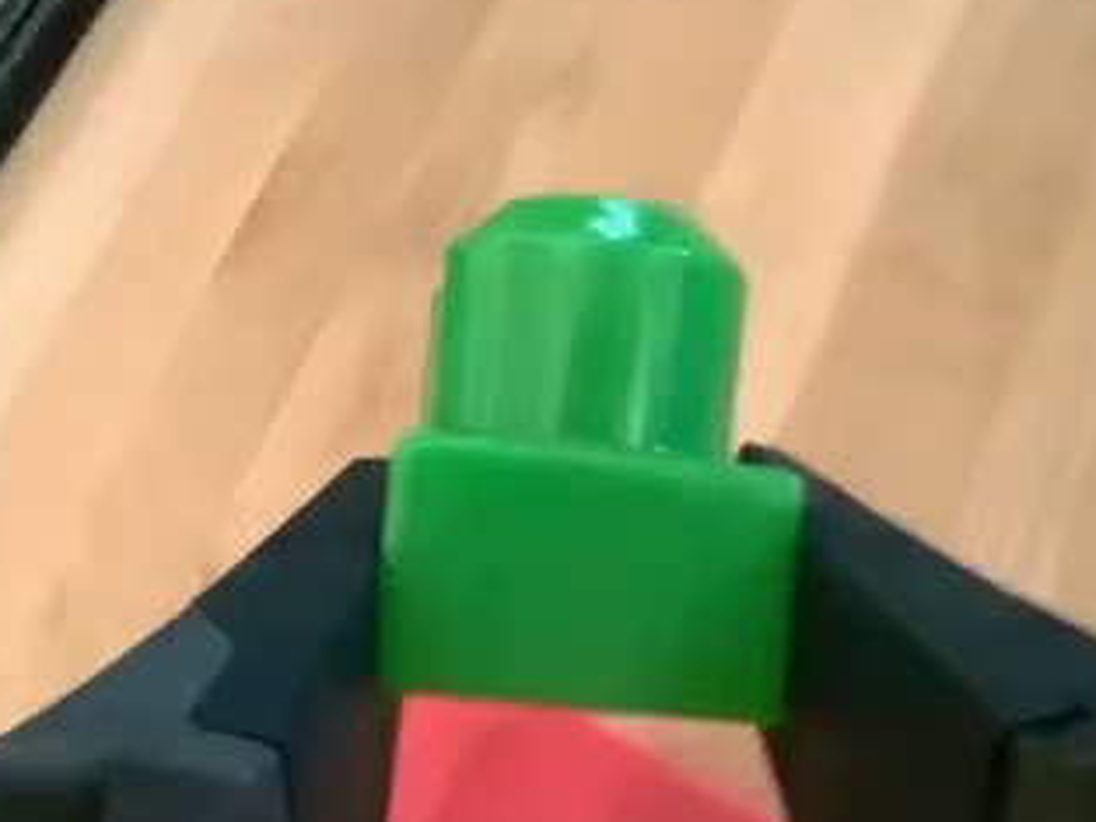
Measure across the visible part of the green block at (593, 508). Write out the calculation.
Physical size ~ 4.0 cm
Opposite edges: (575, 709), (622, 197)
Size in the image = sqrt((622 - 575)**2 + (709 - 197)**2) = 514 px
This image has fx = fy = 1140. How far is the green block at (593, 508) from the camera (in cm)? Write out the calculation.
Depth = focal length * physical size / size in the image = 1140 * 4.0 / 514 = 8.9 cm
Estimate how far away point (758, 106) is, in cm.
33.8
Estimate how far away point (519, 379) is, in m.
0.090
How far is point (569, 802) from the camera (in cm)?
27.8
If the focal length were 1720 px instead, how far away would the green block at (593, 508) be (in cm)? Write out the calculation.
Depth = focal length * physical size / size in the image = 1720 * 4.0 / 514 = 13.4 cm
